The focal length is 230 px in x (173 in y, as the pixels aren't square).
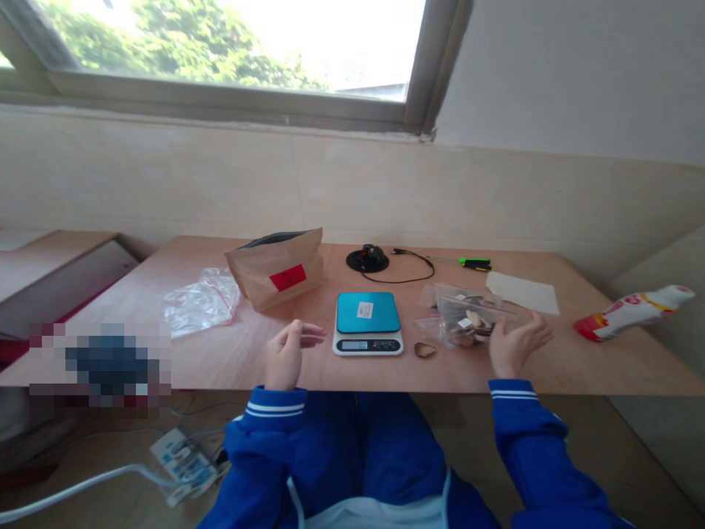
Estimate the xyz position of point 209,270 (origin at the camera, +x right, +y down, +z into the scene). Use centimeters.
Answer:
(-35.6, 2.2, 62.0)

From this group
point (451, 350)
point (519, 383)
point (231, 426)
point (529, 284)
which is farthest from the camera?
point (529, 284)

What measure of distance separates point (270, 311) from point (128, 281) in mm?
359

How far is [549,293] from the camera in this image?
0.581m

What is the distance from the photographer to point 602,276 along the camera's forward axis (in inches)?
32.61

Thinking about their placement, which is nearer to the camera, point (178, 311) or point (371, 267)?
point (178, 311)

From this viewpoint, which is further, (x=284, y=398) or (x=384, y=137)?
(x=384, y=137)

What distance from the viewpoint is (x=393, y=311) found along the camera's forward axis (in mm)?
498

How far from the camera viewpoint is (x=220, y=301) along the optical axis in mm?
533

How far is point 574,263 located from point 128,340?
123.0 centimetres

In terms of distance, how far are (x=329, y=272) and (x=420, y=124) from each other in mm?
495

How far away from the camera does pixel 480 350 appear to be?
1.455 ft

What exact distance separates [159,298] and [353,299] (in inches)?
16.67

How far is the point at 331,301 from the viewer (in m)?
0.549

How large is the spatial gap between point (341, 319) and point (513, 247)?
62.4cm

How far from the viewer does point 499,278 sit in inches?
24.67

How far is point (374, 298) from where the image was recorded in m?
0.523

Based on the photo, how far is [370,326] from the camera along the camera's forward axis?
469 mm

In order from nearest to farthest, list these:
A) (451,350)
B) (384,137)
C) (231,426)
(231,426) < (451,350) < (384,137)

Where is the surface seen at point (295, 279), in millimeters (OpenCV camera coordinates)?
(-114, 41, 486)

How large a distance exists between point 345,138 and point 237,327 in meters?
0.577

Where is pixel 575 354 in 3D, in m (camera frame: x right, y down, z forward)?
(0.451, 0.242, 0.437)

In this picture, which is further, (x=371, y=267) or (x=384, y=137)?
(x=371, y=267)
